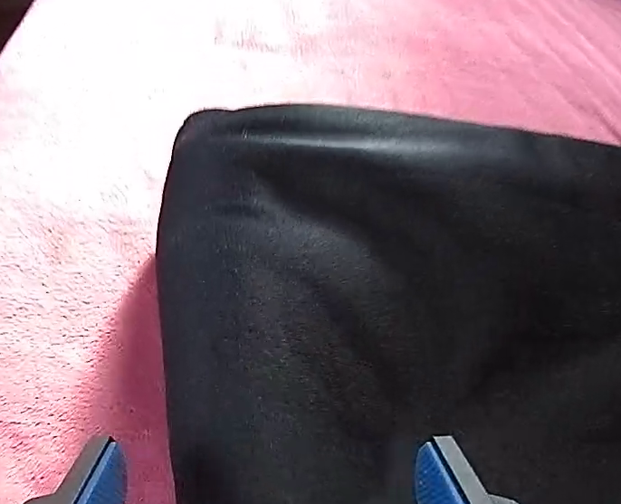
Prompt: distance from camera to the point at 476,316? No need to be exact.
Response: About 18 centimetres

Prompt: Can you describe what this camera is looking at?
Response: A smooth black item with a rounded corner, which looks like leather or a similar material, lies on a fuzzy pink surface. Bright light washes out part of the pink fabric on the left. The tips of two gripper fingers with blue parts show at the bottom edge.

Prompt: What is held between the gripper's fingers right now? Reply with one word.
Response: Nothing

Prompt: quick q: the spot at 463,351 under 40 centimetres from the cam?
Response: Yes

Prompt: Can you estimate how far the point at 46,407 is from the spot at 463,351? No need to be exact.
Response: About 16 centimetres

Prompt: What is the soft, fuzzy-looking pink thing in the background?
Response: It looks like a plush pink blanket or bed cover.

